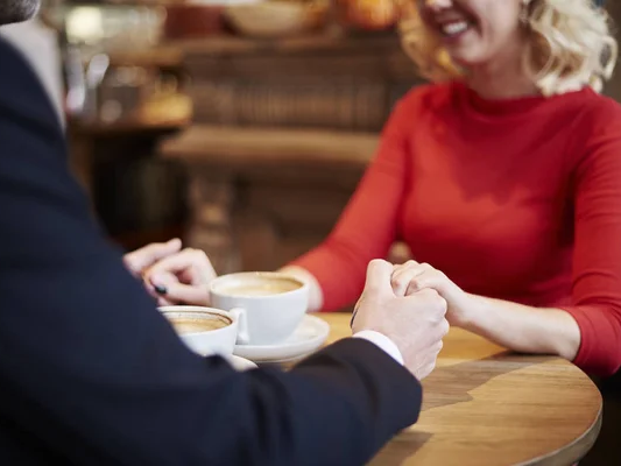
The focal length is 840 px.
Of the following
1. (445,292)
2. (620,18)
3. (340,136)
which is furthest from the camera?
(340,136)

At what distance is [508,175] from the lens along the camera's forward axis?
5.11 feet

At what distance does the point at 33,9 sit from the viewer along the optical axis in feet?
3.22

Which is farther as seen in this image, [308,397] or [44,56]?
[44,56]

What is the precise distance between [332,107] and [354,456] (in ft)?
7.65

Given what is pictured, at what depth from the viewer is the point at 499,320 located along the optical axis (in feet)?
3.80

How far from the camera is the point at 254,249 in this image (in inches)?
127

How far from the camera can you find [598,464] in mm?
1843

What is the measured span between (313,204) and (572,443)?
88.2 inches

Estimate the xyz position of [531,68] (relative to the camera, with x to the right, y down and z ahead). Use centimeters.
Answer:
(42, -31, 159)

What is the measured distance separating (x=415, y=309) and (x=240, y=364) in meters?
0.20

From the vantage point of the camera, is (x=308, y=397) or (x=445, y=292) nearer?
(x=308, y=397)

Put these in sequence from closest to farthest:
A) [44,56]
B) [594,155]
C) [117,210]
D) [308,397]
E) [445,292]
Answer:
[308,397] → [445,292] → [594,155] → [44,56] → [117,210]

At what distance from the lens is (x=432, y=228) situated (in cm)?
159

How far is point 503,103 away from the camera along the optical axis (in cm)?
159

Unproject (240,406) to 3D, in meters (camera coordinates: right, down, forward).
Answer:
(-0.06, 0.14, 0.68)

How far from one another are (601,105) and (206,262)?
2.44 feet

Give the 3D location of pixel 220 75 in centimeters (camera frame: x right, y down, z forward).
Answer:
(-35, -61, 325)

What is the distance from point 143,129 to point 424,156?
3.55 metres

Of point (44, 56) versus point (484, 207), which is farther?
point (44, 56)

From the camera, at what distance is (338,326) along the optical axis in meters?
1.29

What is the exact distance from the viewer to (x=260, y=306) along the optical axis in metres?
1.09

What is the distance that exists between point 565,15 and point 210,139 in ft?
6.05
